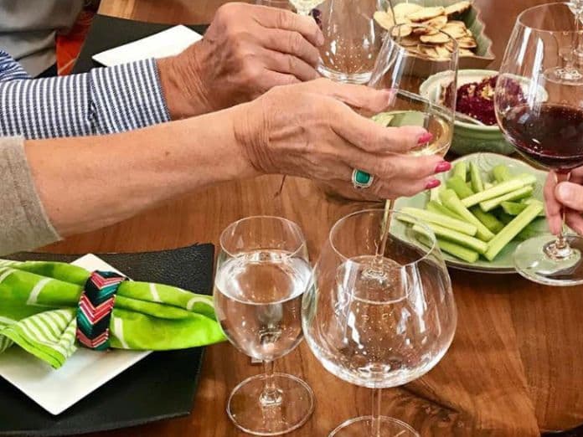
The picture puts the plate of celery sticks near (478, 211) at a depth of 1.2 m.
The appetizer plate near (484, 167) sits 1.3 m from the camera.
